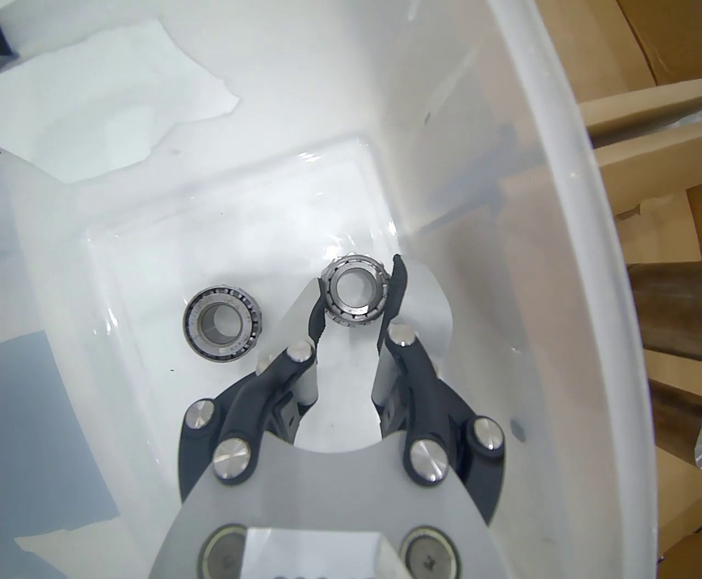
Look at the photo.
<question>Quick one: is the larger bearing at column 222, row 318 under 1.8 centimetres wide?
Options: No | Yes</question>
<answer>No</answer>
